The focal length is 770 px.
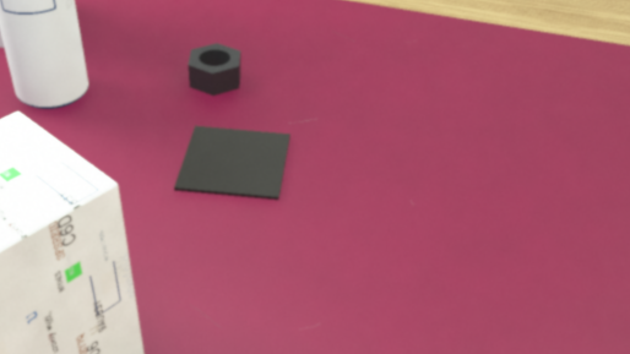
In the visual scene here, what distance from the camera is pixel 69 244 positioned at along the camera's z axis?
316mm

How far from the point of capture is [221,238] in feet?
1.535

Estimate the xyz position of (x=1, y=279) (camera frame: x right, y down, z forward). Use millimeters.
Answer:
(-122, 40, 296)

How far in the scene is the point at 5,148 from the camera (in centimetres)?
33.5

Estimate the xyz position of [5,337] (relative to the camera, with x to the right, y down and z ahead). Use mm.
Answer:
(-127, 66, 312)

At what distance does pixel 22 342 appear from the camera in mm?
321

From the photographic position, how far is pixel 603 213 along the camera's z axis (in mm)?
503

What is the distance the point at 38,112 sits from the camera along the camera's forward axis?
55.9cm

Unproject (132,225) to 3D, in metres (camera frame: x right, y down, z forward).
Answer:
(-0.113, 0.030, 0.472)

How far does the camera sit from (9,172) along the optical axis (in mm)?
323

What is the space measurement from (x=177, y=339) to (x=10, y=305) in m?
0.118

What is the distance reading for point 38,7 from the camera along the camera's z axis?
508 mm

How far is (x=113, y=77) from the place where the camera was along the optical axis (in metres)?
0.598
